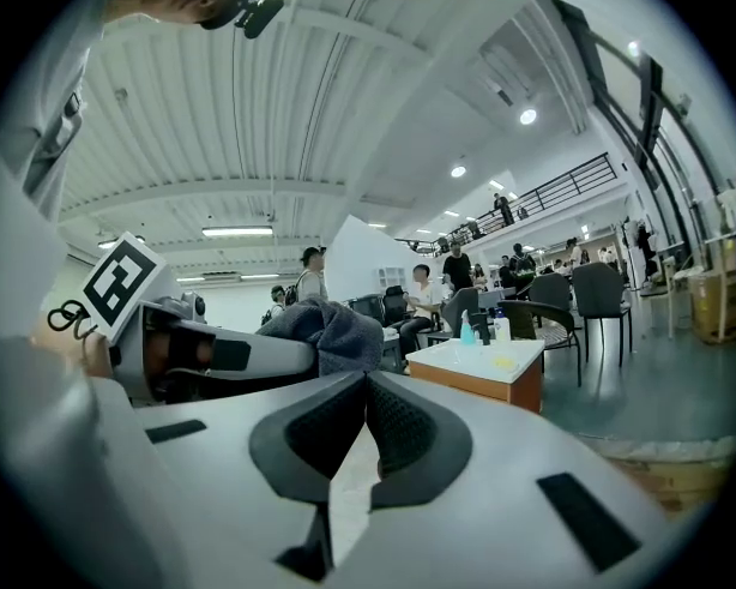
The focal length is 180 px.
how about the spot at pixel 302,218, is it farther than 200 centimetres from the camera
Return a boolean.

true

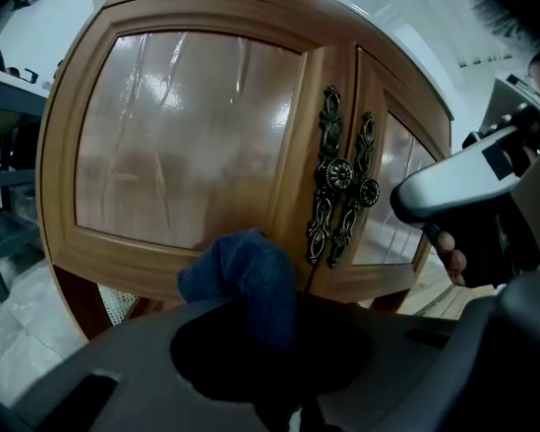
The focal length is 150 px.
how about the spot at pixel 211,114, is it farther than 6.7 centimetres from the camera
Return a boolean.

true

